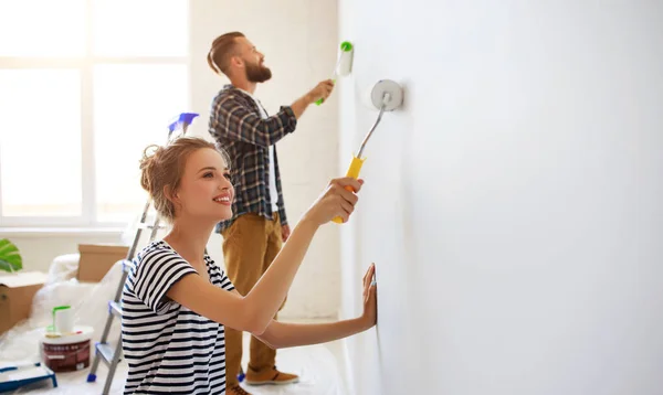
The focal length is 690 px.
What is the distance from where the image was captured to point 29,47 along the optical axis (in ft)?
15.5

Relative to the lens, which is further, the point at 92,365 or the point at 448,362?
the point at 92,365

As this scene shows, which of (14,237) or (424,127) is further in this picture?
(14,237)

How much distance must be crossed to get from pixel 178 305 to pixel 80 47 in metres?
3.93

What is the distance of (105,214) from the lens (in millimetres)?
4711

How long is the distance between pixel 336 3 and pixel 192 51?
0.94 meters

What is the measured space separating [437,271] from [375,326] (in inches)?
27.1

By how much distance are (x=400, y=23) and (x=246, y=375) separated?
2119 mm

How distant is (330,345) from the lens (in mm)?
3549

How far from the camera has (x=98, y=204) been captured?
470cm

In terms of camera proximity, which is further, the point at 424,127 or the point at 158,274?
the point at 158,274

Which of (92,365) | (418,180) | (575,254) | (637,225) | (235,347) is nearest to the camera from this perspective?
(637,225)

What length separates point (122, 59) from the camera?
462cm

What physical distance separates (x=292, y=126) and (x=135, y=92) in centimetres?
257

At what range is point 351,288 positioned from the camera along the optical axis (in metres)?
2.53

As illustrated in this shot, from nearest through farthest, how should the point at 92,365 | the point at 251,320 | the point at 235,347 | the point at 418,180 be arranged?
1. the point at 418,180
2. the point at 251,320
3. the point at 235,347
4. the point at 92,365

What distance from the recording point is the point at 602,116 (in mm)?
330

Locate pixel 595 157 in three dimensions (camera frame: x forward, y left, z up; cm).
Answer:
(34, -13, 2)

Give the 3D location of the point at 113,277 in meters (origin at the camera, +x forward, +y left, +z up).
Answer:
(3.45, 1.09, -0.40)

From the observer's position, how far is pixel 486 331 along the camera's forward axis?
21.5 inches

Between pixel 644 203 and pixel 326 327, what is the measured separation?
1.07 meters

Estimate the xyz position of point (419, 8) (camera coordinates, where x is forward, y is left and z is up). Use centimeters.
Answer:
(86, -11, 24)

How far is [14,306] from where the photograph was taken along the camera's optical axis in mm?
3576
